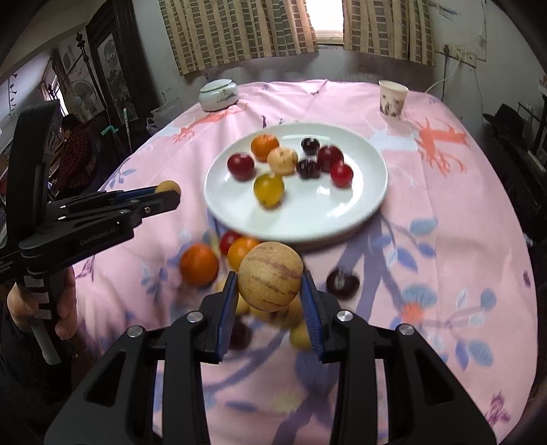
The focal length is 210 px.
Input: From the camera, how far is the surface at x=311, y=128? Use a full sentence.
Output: Seen from the camera, the surface at x=311, y=128 lies at a depth of 34.5 cm.
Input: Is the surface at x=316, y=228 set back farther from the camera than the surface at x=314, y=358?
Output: yep
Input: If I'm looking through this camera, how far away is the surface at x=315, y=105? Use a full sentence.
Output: The surface at x=315, y=105 lies at roughly 48.0 cm from the camera.
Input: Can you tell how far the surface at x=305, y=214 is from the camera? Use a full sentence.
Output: The distance between the camera and the surface at x=305, y=214 comes out to 25.2 cm.
